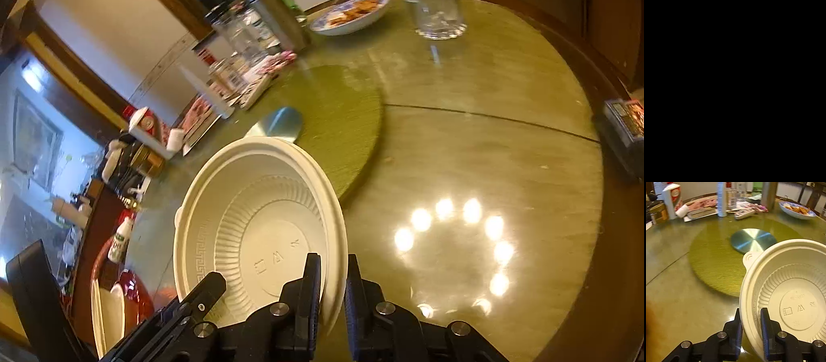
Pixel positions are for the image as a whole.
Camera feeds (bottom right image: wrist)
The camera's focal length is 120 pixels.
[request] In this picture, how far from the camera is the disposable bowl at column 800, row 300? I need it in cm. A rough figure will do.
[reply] Close to 13 cm.
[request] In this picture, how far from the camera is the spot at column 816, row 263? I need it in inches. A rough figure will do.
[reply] Looks like 5 in.
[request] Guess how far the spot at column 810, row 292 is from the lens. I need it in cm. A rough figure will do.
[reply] About 14 cm from the camera.
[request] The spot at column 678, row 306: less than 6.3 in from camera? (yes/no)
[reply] No
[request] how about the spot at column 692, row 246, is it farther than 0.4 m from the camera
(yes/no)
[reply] No
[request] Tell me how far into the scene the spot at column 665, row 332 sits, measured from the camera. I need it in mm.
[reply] The spot at column 665, row 332 sits about 180 mm away.
